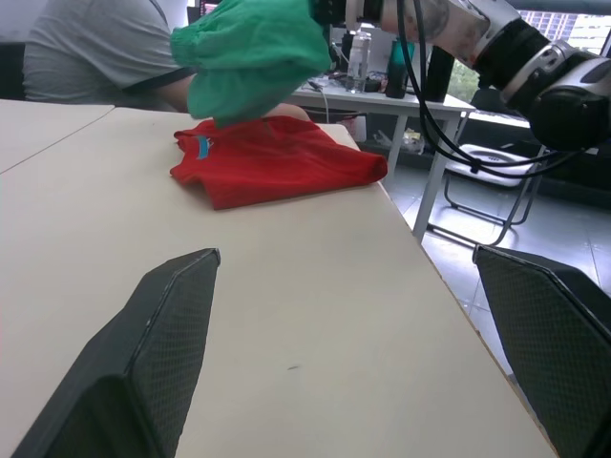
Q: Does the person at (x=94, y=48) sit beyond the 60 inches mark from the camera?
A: Nope.
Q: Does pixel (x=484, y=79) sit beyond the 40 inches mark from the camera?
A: Nope.
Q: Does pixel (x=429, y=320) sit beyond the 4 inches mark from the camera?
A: Yep.
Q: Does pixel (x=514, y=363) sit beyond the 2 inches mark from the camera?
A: Yep.
